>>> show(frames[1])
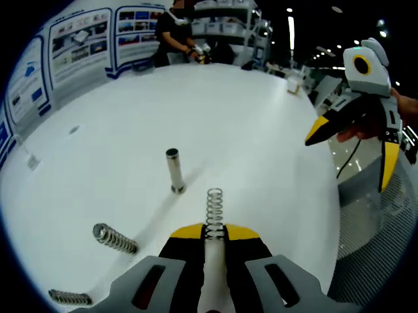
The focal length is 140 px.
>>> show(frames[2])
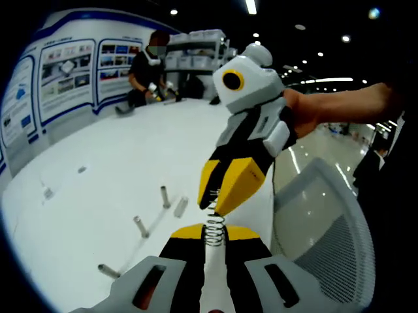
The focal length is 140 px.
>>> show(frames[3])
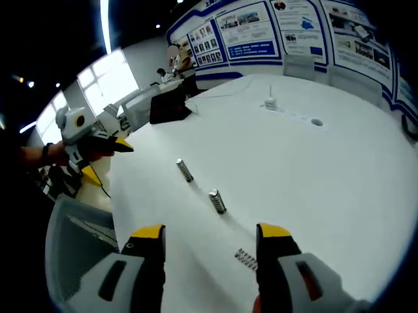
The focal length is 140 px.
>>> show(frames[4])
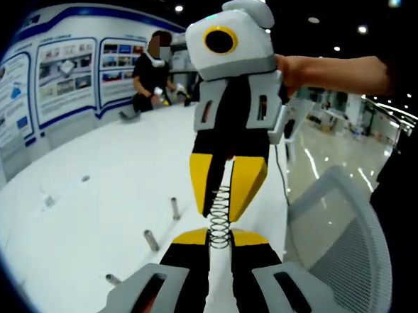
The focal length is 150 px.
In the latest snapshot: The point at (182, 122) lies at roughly 38.0 inches from the camera.
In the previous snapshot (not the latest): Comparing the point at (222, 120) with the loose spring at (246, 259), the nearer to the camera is the loose spring at (246, 259).
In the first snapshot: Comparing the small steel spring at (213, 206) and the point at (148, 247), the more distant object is the small steel spring at (213, 206).
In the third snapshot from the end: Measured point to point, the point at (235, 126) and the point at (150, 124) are 27.6 inches apart.
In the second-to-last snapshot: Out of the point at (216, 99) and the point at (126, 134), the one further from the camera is the point at (126, 134).
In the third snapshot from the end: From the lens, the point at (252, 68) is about 4.7 inches away.
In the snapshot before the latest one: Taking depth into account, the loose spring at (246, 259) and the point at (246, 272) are 0.8 inches apart.
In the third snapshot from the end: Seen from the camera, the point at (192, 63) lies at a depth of 81.1 inches.
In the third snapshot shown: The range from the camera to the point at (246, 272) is 5.3 inches.
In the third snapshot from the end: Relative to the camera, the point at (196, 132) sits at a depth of 26.3 inches.
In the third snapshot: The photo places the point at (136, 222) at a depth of 9.5 inches.
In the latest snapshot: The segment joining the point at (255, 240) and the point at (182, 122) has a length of 37.3 inches.
